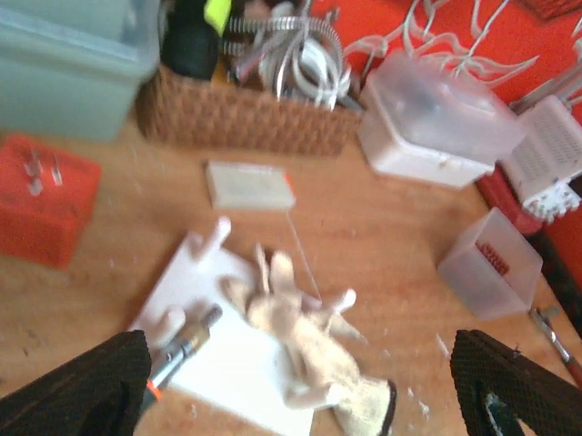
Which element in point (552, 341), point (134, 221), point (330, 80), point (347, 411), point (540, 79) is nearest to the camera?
point (347, 411)

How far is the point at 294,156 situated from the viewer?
47.5 centimetres

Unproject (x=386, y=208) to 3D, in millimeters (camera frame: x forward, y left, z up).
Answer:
(524, -131, 20)

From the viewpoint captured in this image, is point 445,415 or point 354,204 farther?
point 354,204

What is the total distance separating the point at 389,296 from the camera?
43.0 cm

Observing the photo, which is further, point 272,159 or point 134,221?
point 272,159

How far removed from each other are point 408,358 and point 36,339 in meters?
0.346

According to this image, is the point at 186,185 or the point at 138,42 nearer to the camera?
the point at 138,42

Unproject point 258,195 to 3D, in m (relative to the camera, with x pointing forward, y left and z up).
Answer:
(0.382, 0.041, 0.029)

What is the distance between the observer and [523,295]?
46.8 centimetres

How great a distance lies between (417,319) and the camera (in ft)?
1.425

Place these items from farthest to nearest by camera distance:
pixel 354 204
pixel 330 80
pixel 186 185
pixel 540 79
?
1. pixel 540 79
2. pixel 354 204
3. pixel 330 80
4. pixel 186 185

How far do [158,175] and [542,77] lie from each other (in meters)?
0.797

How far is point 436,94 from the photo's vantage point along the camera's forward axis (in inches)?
19.23

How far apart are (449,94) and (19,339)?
560 mm

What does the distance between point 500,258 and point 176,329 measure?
529 mm

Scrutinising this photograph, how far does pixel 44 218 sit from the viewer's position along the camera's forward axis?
218mm

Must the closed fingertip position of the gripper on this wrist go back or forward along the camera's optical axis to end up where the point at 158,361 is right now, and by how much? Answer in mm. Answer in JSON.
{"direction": "forward", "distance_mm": 138}

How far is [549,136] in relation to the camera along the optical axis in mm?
671

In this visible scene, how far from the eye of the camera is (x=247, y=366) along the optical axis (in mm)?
282

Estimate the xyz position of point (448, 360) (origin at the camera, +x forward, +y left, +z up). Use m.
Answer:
(0.425, -0.183, -0.166)

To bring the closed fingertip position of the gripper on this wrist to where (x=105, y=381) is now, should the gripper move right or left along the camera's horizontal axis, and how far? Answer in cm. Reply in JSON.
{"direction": "left", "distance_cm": 4.2}

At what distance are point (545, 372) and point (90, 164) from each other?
0.282 meters

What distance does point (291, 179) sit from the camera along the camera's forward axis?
449 mm

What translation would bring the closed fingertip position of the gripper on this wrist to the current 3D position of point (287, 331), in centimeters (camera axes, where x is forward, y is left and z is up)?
(19.1, 0.8, -5.4)

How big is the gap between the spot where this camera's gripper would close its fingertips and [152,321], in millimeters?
203

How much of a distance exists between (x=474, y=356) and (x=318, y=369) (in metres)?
0.211
